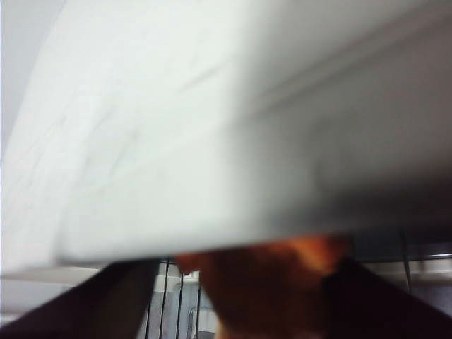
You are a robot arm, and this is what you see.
Q: Which way, and how far, should the hand shift sideways to be centered on the bread at column 272, row 283? A rough figure will do.
A: 1 cm right
